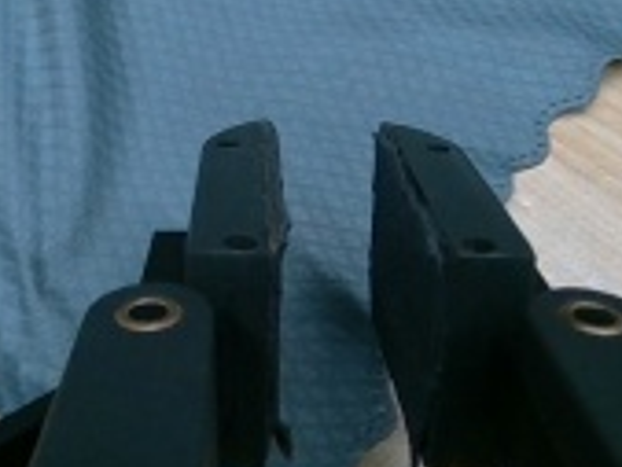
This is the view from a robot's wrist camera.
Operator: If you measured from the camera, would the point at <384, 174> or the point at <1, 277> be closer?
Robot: The closer one is the point at <384, 174>.
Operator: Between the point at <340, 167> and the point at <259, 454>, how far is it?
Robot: They're about 61 millimetres apart.
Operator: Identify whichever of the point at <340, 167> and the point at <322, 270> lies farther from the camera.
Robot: It would be the point at <340, 167>.
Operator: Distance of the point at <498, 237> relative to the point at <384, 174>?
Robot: Looks like 22 millimetres.
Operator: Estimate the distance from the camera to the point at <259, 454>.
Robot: 78 millimetres.
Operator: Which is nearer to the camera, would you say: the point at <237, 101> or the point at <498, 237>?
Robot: That's the point at <498, 237>.
